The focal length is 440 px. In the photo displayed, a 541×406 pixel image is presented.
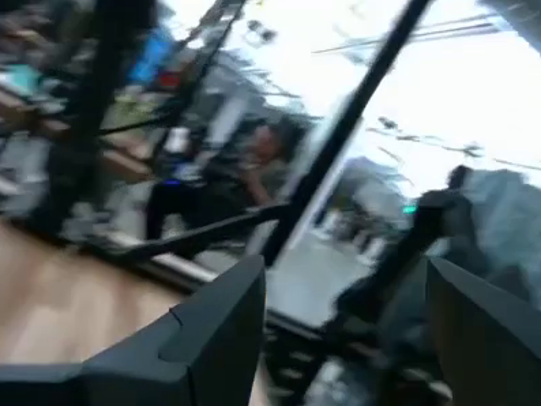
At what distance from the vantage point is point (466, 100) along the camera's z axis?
4.01 m

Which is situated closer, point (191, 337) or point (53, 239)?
point (191, 337)

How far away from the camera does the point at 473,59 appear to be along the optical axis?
3946 millimetres

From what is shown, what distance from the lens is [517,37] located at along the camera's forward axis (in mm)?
3787

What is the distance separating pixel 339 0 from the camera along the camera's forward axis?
13.218 feet

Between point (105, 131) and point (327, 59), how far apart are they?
3.75m

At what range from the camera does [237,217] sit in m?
0.81

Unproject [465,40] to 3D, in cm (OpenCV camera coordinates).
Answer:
(181.6, -152.0, 393.7)

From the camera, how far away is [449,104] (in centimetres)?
406.6

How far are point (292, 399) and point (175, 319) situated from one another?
3.016ft

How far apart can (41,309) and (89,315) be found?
2.34 inches

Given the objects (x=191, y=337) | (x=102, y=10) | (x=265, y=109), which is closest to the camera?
(x=191, y=337)

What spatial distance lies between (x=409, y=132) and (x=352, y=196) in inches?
32.66

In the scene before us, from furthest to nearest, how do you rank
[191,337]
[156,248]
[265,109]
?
[265,109]
[156,248]
[191,337]

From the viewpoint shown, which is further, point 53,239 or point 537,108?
point 537,108

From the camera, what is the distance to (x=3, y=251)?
63.3 centimetres

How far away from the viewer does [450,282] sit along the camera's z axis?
87 millimetres

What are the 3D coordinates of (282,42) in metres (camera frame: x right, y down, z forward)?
(0.121, -1.488, 4.103)

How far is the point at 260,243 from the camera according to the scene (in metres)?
0.83

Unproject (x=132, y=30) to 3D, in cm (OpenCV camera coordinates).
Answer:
(-18.3, -23.1, 61.0)

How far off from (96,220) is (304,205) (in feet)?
1.20

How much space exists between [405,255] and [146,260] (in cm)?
51.2

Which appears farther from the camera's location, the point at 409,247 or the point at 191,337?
the point at 409,247
